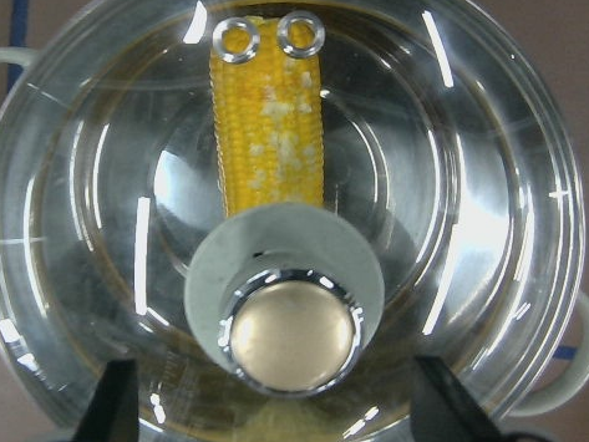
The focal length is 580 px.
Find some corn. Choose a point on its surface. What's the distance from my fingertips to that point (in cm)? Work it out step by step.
Where the fingertips would meet: at (271, 381), depth ≈ 16.0 cm
Corn: at (267, 97), depth ≈ 23.8 cm
Forward = object depth - fingertip depth = 23.8 - 16.0 = 7.8 cm
Right of the fingertips ≈ 0.4 cm
Down from the fingertips ≈ -8.9 cm
Straight-line distance = √(forward² + right² + down²) = √(7.8² + 0.4² + (-8.9)²) = 11.8 cm
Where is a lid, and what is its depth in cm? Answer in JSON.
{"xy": [424, 135], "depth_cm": 28.9}
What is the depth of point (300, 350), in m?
0.180
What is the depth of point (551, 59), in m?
0.349
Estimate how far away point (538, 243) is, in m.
0.240
